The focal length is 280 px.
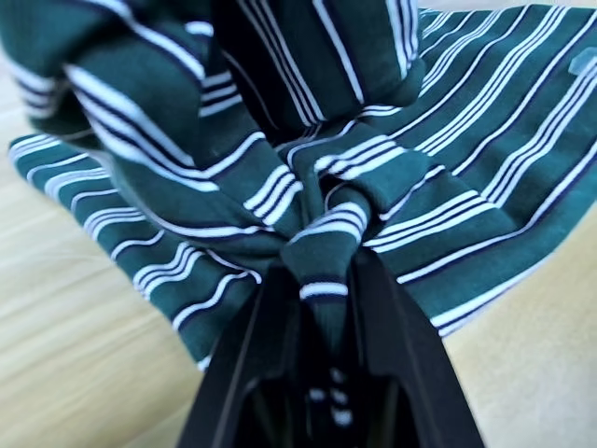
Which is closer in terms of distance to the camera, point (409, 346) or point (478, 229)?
point (409, 346)

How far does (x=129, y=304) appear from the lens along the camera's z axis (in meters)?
0.117

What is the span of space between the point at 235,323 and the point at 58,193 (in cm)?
12.8

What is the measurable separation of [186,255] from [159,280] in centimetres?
1.4

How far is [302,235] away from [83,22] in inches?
2.97

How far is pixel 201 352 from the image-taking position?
0.098 metres

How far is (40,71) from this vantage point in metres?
0.071

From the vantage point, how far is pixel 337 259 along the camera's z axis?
7.0 cm

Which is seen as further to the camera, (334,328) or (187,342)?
(187,342)

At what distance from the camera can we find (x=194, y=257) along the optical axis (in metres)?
0.104

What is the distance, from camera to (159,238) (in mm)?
110

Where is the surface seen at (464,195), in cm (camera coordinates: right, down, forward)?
(6.1, -1.7, 10.9)

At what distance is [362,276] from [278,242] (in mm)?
38

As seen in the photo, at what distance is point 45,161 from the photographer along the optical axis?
142mm

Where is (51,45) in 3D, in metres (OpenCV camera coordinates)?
(-0.063, -0.048, 0.069)

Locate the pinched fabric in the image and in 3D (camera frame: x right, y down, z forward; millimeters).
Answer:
(321,272), at (4, 8, 67)

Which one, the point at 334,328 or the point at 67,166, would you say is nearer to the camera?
the point at 334,328

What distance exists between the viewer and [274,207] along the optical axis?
10.0 centimetres
